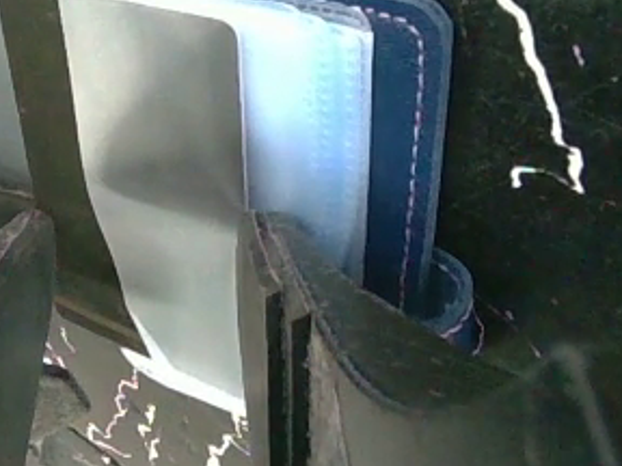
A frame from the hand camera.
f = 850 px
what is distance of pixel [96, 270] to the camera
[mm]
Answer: Approximately 184 millimeters.
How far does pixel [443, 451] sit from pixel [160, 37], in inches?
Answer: approx 4.1 inches
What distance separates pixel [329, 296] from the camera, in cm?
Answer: That's 10.2 centimeters.
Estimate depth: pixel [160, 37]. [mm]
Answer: Somewhere near 138 millimeters.
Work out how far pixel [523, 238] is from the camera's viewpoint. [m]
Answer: Approximately 0.131 meters.
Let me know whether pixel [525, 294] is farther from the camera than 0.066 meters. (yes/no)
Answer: Yes.
